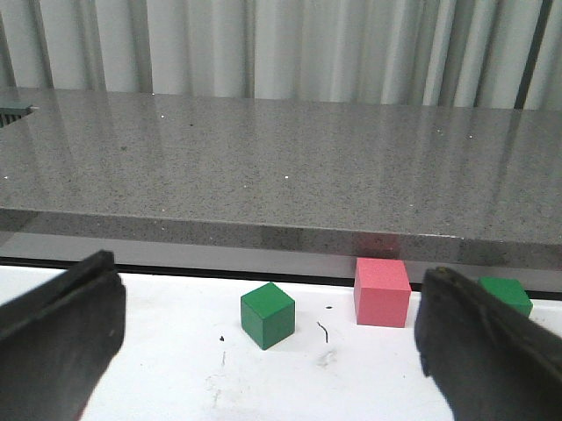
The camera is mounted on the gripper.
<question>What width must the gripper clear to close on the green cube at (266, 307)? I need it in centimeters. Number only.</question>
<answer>7.4</answer>
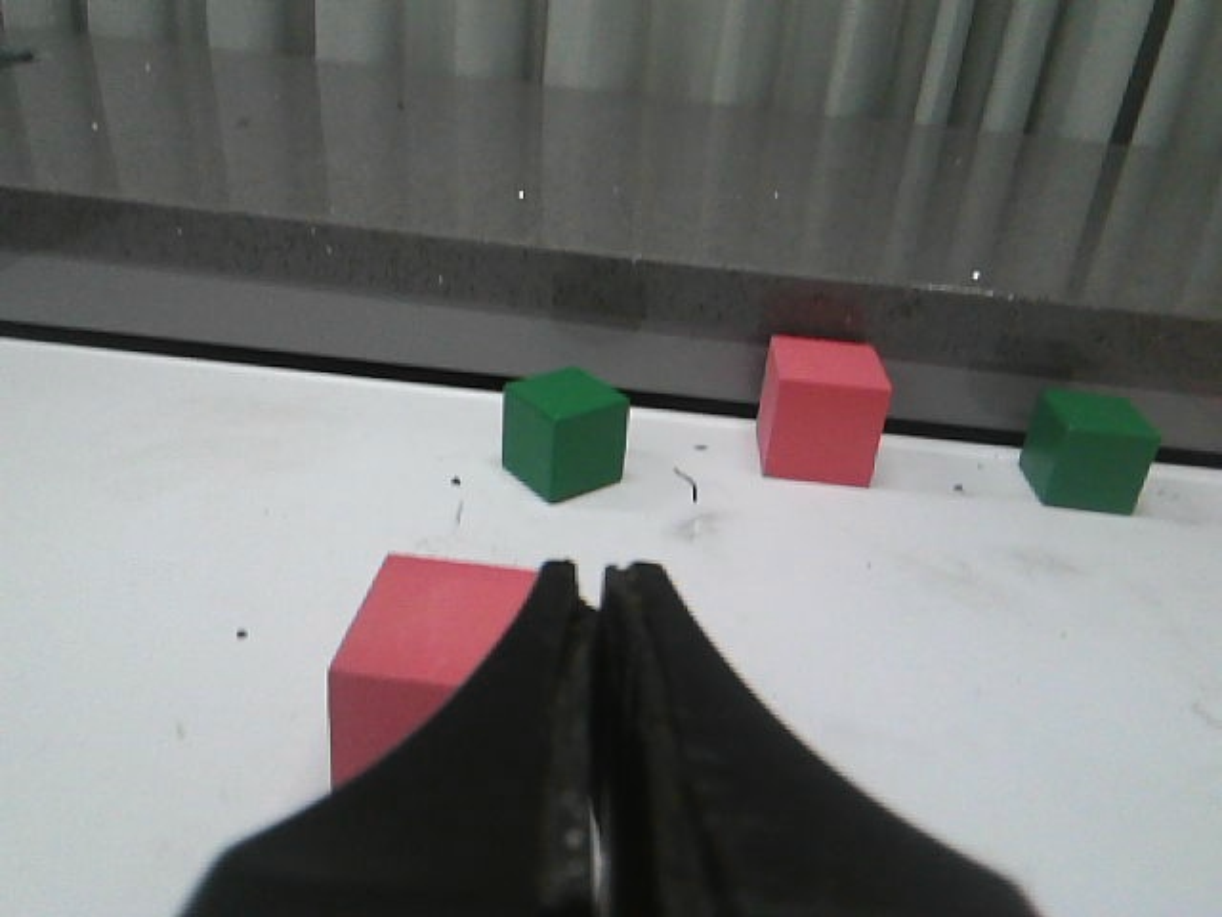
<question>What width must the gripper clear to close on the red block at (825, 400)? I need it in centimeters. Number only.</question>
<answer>6.7</answer>
